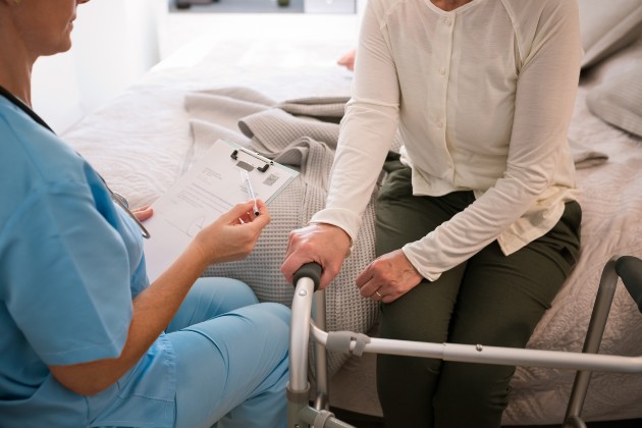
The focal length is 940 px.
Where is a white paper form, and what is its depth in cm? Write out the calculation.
Location: (208, 199)
Opposite edges: (145, 248), (265, 158)
Span in pixels = √((265 − 145)² + (248 − 158)²) = 150 px
True span ≈ 38.2 cm
Distance = focal length × true span ÷ span in pixels = 940 × 38.2 ÷ 150 = 239.4 cm
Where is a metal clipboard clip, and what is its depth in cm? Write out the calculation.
Location: (254, 157)
Opposite edges: (229, 155), (272, 164)
Span in pixels = √((272 − 229)² + (164 − 155)²) = 44 px
True span ≈ 11.2 cm
Distance = focal length × true span ÷ span in pixels = 940 × 11.2 ÷ 44 = 239.3 cm
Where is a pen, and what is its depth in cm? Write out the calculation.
Location: (251, 192)
Opposite edges: (245, 171), (257, 215)
Span in pixels = √((257 − 245)² + (215 − 171)²) = 46 px
True span ≈ 11.0 cm
Distance = focal length × true span ÷ span in pixels = 940 × 11.0 ÷ 46 = 224.8 cm
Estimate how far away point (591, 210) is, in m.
2.564
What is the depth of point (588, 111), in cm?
325.9
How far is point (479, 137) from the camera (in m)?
2.333
